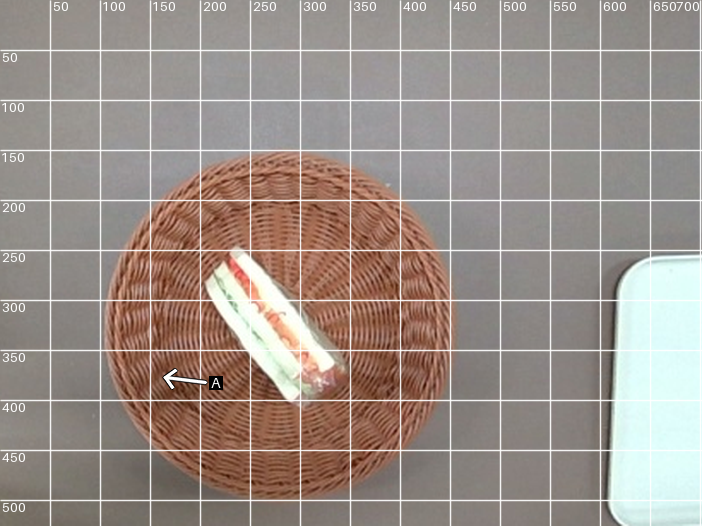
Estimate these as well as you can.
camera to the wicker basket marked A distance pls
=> 59.9 cm
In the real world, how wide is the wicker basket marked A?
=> 29.1 cm
